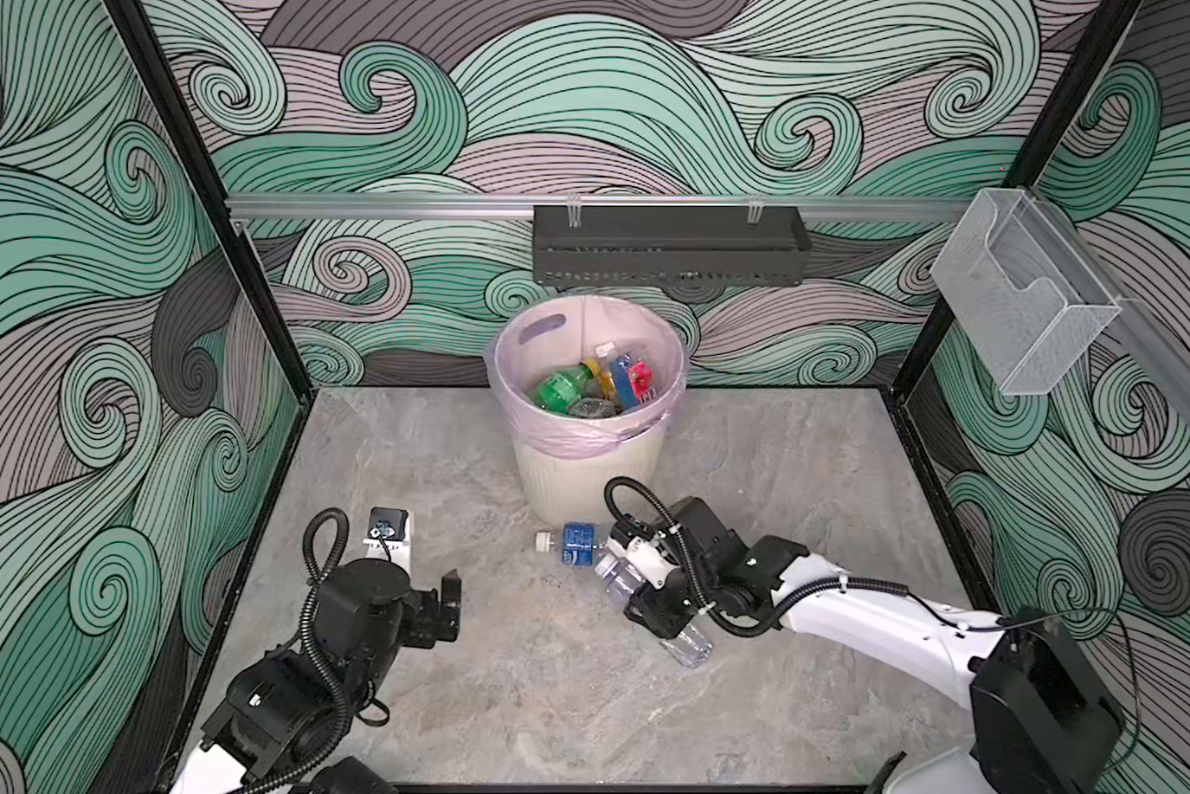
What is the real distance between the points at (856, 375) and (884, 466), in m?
0.219
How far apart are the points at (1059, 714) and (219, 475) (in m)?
1.071
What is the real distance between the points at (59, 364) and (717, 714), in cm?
89.6
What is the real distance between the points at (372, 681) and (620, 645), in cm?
45.3
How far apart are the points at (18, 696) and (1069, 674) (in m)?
0.942
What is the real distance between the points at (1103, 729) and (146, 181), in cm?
114.9
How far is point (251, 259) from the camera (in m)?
1.037
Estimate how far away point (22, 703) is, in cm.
64.5
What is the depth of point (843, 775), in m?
0.799
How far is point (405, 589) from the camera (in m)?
0.525
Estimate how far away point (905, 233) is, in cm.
101.9
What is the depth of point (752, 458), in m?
1.132
